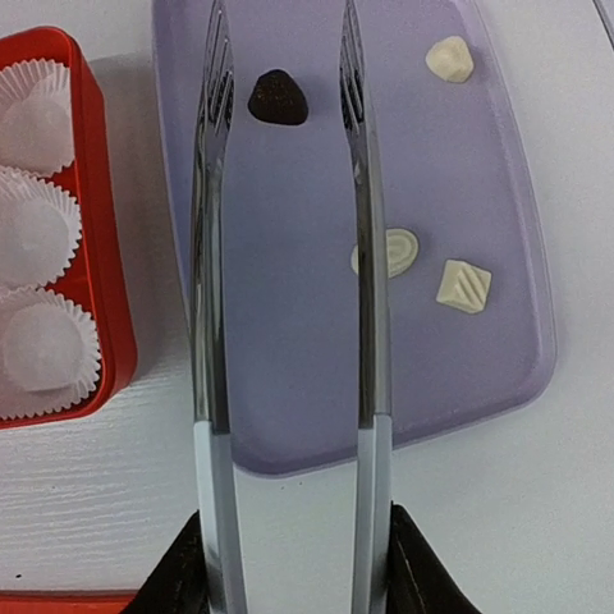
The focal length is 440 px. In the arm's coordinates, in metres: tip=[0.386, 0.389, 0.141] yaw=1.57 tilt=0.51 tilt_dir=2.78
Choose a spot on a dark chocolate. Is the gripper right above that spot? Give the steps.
Dark chocolate: pixel (278, 99)
Going straight down, the gripper lands at: (244, 410)
Error right in the picture ~ 0.017 m
Error up in the picture ~ 0.165 m
Picture right, in the arm's axes = (cos(yaw), sin(yaw)) = (cos(1.57), sin(1.57)) = (0.001, 1.000)
Picture up, in the arm's axes = (-sin(yaw), cos(yaw)) = (-1.000, 0.001)
Move = error right * picture right + error up * picture up = 0.017 * (0.001, 1.000) + 0.165 * (-1.000, 0.001) = (-0.165, 0.017) m
Target = tip + move = (0.386, 0.389) + (-0.165, 0.017) = (0.221, 0.406) m
Length of the move = sqrt((-0.165)**2 + 0.017**2) = 0.166 m
Lined up (within 0.02 m)? 0.166 >= 0.02, so no
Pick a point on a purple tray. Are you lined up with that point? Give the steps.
Purple tray: pixel (512, 371)
Going straight down, the gripper lands at: (244, 410)
Error right in the picture ~ 0.170 m
Error up in the picture ~ 0.012 m
Picture right, in the arm's axes = (cos(yaw), sin(yaw)) = (cos(1.57), sin(1.57)) = (0.001, 1.000)
Picture up, in the arm's axes = (-sin(yaw), cos(yaw)) = (-1.000, 0.001)
Move = error right * picture right + error up * picture up = 0.170 * (0.001, 1.000) + 0.012 * (-1.000, 0.001) = (-0.012, 0.170) m
Target = tip + move = (0.386, 0.389) + (-0.012, 0.170) = (0.374, 0.559) m
Length of the move = sqrt((-0.012)**2 + 0.170**2) = 0.170 m
Lined up (within 0.02 m)? 0.170 >= 0.02, so no
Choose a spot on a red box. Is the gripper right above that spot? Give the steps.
Red box: pixel (102, 257)
Going straight down, the gripper lands at: (244, 410)
Error right in the picture ~ -0.065 m
Error up in the picture ~ 0.076 m
Picture right, in the arm's axes = (cos(yaw), sin(yaw)) = (cos(1.57), sin(1.57)) = (0.001, 1.000)
Picture up, in the arm's axes = (-sin(yaw), cos(yaw)) = (-1.000, 0.001)
Move = error right * picture right + error up * picture up = -0.065 * (0.001, 1.000) + 0.076 * (-1.000, 0.001) = (-0.076, -0.065) m
Target = tip + move = (0.386, 0.389) + (-0.076, -0.065) = (0.310, 0.324) m
Length of the move = sqrt((-0.076)**2 + (-0.065)**2) = 0.100 m
Lined up (within 0.02 m)? 0.100 >= 0.02, so no
